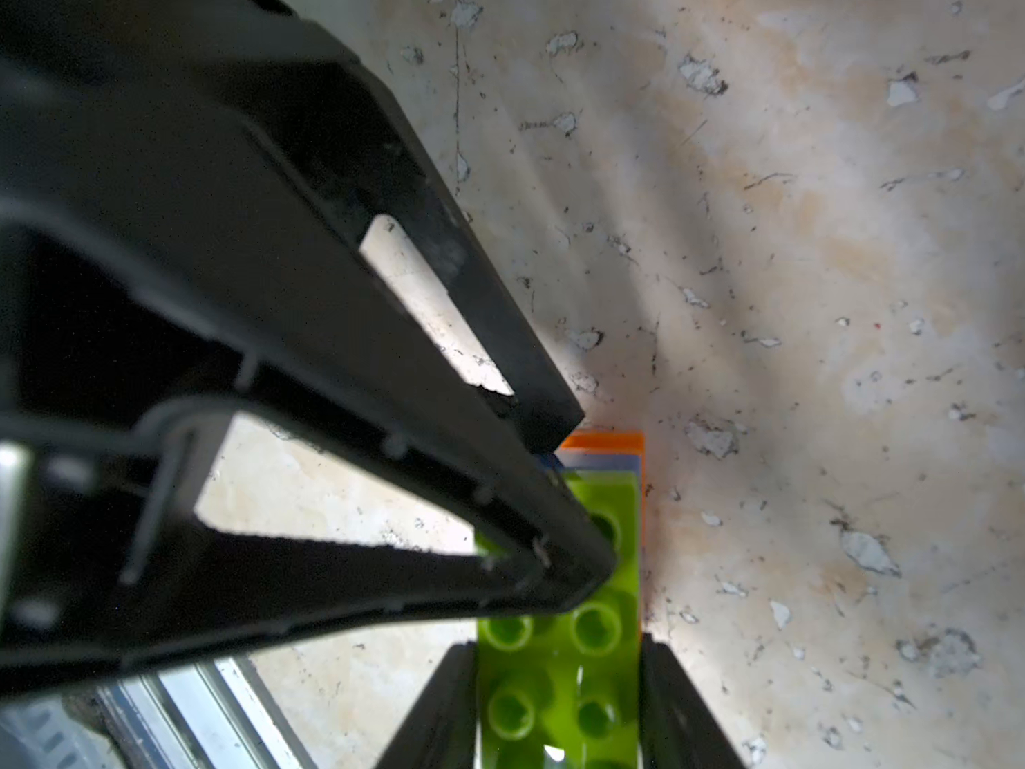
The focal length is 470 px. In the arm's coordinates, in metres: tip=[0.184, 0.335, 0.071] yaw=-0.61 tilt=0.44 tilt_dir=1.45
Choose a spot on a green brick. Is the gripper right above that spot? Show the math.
Green brick: pixel (557, 683)
Spot straight below the gripper: (543, 671)
Offset right in the picture: about 0.004 m
Offset up in the picture: about 0.001 m
Picture right, in the arm's axes = (cos(yaw), sin(yaw)) = (cos(-0.61), sin(-0.61)) = (0.820, -0.573)
Picture up, in the arm's axes = (-sin(yaw), cos(yaw)) = (0.573, 0.820)
Move = offset right * picture right + offset up * picture up = 0.004 * (0.820, -0.573) + 0.001 * (0.573, 0.820) = (0.004, -0.001) m
Target = tip + move = (0.184, 0.335) + (0.004, -0.001) = (0.188, 0.334) m
Distance to move = sqrt(0.004^2 + (-0.001)^2) = 0.004 m
Lined up (within 0.02 m)? 0.004 < 0.02, so yes
